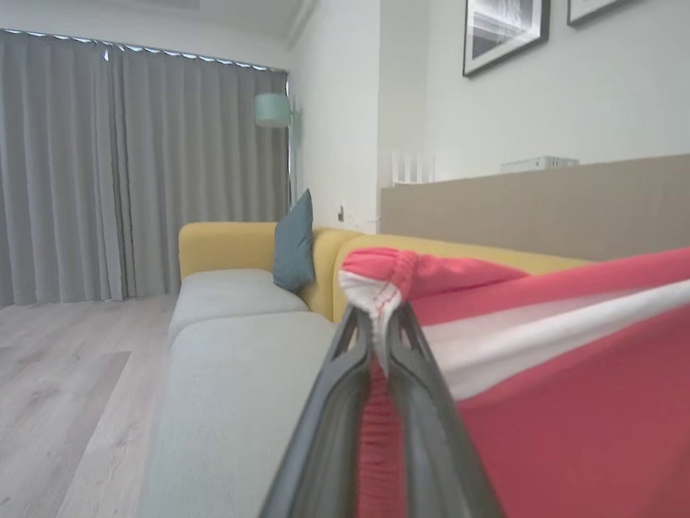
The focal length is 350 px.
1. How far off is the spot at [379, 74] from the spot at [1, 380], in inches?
86.7 inches or so.
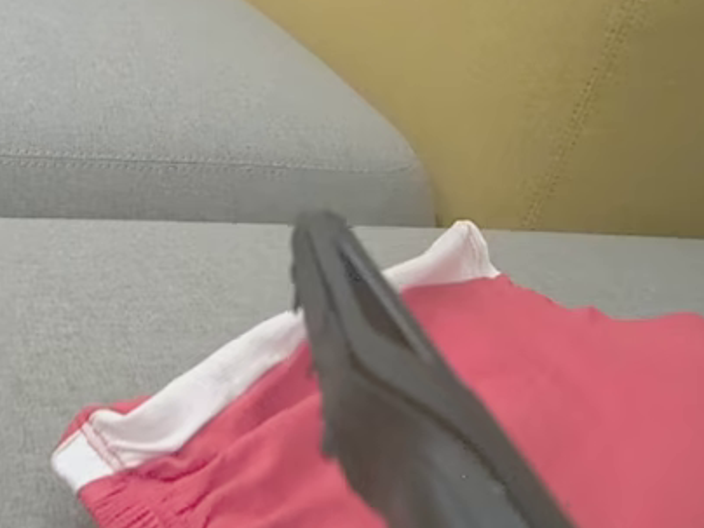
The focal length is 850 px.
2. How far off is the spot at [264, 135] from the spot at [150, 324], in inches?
13.3 inches or so.
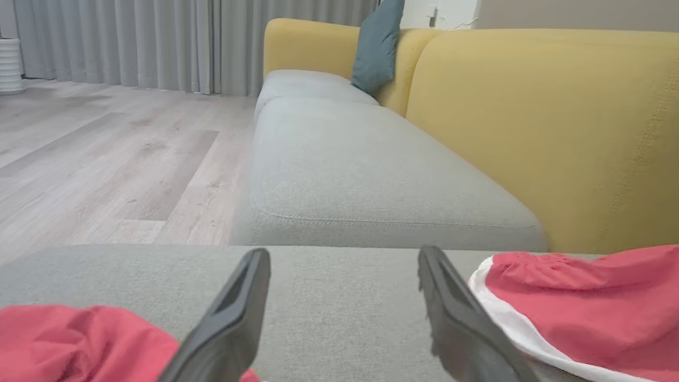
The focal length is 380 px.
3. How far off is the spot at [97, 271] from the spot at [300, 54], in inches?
100.5 inches or so.
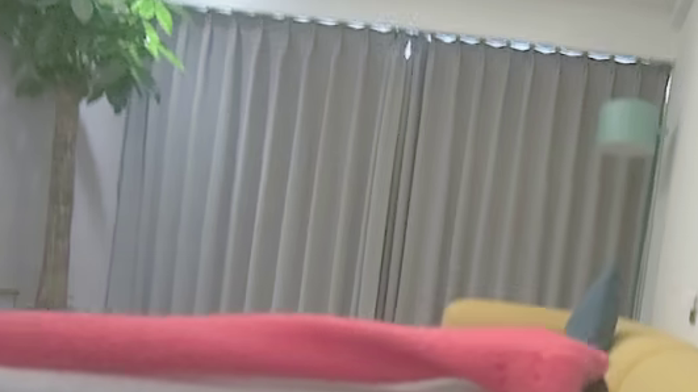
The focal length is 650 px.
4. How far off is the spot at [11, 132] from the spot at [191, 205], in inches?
34.5 inches or so.
